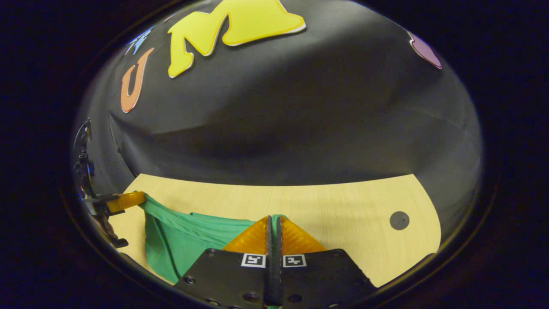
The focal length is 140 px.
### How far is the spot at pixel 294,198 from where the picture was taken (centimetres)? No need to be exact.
28 cm or so.

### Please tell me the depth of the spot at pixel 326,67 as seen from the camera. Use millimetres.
Roughly 161 mm.

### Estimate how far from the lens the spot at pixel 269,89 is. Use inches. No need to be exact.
Approximately 8 in.

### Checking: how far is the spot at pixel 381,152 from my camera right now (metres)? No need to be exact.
About 0.24 m.

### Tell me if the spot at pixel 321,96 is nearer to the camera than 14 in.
Yes

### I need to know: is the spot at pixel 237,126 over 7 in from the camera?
Yes

